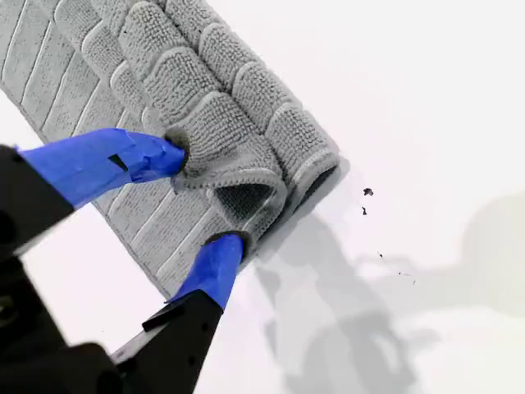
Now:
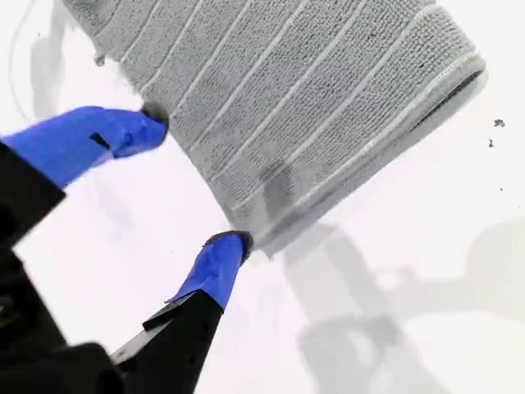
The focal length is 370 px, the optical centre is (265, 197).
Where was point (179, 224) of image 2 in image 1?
[114, 299]
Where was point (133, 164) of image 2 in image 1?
[67, 241]
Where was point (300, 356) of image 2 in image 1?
out of view
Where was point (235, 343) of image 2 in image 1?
out of view
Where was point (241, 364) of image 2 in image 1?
out of view
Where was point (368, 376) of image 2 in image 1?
out of view
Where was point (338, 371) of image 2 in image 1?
out of view
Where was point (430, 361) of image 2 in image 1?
out of view
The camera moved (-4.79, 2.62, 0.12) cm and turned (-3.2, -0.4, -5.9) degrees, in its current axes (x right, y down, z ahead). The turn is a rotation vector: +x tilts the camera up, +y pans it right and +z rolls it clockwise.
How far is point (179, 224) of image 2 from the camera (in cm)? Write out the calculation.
In image 1: (114, 299)
Lens distortion: small
Without the rotation = (114, 299) rotated by (3.2, 0.4, 5.9) degrees = (110, 261)
Shift in x = 110 - 179 = -69 px
Pixels from centre = 110 - 265 = -155 px
Depth = (focal length * move right - pixels from centre * move ahead) / shift = (370 * (-4.79) - (-155) * 0.12) / (-69) = (-1772.3 - (-18.6)) / (-69) = -1753.7 / (-69) = 25.4 cm
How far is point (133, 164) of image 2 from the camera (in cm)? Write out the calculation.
In image 1: (67, 241)
Lens distortion: small
Without the rotation = (67, 241) rotated by (3.2, 0.4, 5.9) degrees = (69, 200)
Shift in x = 69 - 133 = -64 px
Pixels from centre = 69 - 265 = -196 px
Depth = (focal length * move right - pixels from centre * move ahead) / shift = (370 * (-4.79) - (-196) * 0.12) / (-64) = (-1772.3 - (-23.52)) / (-64) = -1748.78 / (-64) = 27.3 cm
